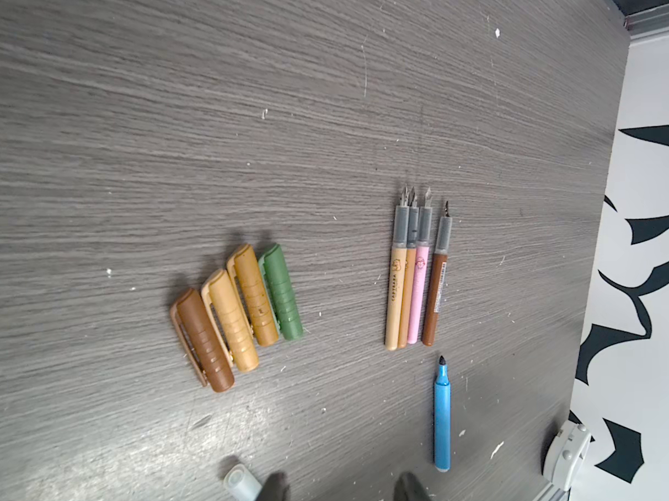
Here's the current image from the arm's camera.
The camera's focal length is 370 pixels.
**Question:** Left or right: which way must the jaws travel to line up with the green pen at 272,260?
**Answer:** Left.

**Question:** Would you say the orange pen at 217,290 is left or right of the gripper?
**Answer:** Left.

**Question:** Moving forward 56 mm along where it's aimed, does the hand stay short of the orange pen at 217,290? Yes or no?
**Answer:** Yes.

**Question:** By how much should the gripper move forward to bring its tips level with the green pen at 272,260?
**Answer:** 14.0 cm.

